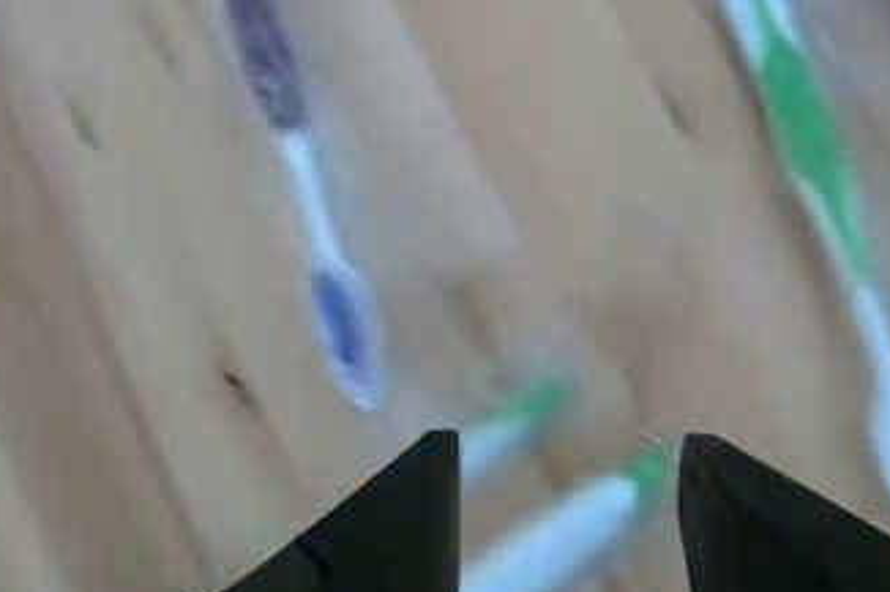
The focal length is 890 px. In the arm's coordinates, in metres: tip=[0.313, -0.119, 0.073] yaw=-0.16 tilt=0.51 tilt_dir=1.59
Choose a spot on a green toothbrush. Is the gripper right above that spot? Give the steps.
Green toothbrush: at (809, 165)
Going straight down, the gripper lands at: (574, 458)
Error right in the picture ≈ 0.052 m
Error up in the picture ≈ 0.065 m
Picture right, in the arm's axes = (cos(yaw), sin(yaw)) = (cos(-0.16), sin(-0.16)) = (0.987, -0.159)
Picture up, in the arm's axes = (-sin(yaw), cos(yaw)) = (0.159, 0.987)
Move = error right * picture right + error up * picture up = 0.052 * (0.987, -0.159) + 0.065 * (0.159, 0.987) = (0.062, 0.056) m
New position = tip + move = (0.313, -0.119) + (0.062, 0.056) = (0.375, -0.063) m
Distance to move = sqrt(0.062^2 + 0.056^2) = 0.084 m
Lined up (within 0.02 m)? 0.084 >= 0.02, so no
